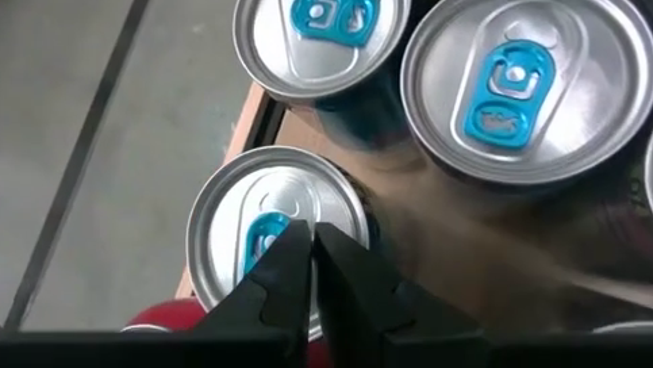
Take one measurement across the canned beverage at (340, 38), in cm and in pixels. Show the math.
Real size: about 4.7 cm
Edges: (234, 39), (402, 38)
Apparent size = sqrt((402 - 234)^2 + (39 - 38)^2) = 168 px
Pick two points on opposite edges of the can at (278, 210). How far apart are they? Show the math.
Real size: about 4.8 cm
Edges: (187, 247), (354, 181)
Apparent size = sqrt((354 - 187)^2 + (247 - 181)^2) = 180 px
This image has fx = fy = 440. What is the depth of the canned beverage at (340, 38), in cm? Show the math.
Depth = focal length * real size / apparent size = 440 * 4.7 / 168 = 12.3 cm
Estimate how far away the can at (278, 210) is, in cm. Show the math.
Depth = focal length * real size / apparent size = 440 * 4.8 / 180 = 11.7 cm
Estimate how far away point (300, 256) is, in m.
0.083
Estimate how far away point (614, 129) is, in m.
0.088
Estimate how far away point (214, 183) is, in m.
0.120
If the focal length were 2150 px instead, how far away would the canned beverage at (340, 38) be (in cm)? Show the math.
Depth = focal length * real size / apparent size = 2150 * 4.7 / 168 = 60.1 cm
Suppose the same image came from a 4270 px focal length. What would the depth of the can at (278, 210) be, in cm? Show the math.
Depth = focal length * real size / apparent size = 4270 * 4.8 / 180 = 113.9 cm
